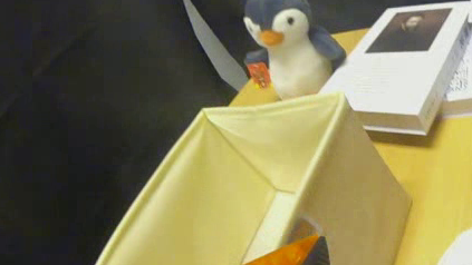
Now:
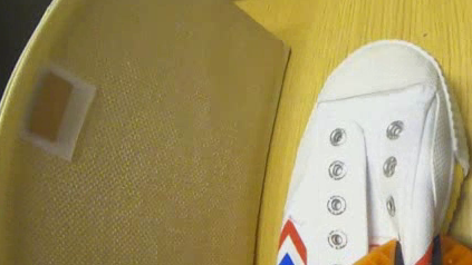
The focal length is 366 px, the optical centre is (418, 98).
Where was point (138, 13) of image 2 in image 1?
[345, 178]
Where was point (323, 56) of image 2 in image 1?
[439, 212]
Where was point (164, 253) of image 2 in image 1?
out of view
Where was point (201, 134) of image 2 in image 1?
[363, 259]
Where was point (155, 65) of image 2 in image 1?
[350, 214]
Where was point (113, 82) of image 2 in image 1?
[328, 225]
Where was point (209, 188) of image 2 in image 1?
out of view
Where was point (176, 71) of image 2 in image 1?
[358, 218]
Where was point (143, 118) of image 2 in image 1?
[339, 248]
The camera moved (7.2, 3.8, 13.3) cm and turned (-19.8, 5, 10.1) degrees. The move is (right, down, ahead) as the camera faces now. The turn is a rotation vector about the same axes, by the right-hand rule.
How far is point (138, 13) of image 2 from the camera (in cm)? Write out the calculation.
In image 1: (345, 178)
Lens distortion: too large to triangulate
Estimated depth ≈ 14.8 cm
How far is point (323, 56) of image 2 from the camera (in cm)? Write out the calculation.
In image 1: (439, 212)
Lens distortion: too large to triangulate
Estimated depth ≈ 26.9 cm
